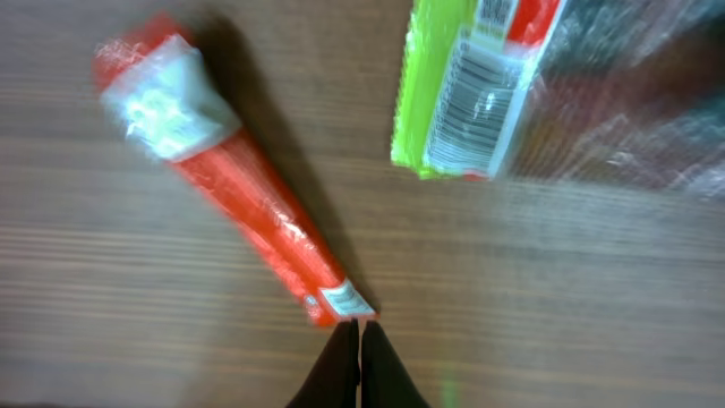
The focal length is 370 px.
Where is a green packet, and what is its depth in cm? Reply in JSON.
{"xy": [477, 41], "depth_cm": 8.6}
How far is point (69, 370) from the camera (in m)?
0.244
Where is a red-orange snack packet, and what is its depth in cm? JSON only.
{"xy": [177, 117], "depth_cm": 10.3}
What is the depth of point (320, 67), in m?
0.107
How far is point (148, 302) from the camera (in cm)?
18.8
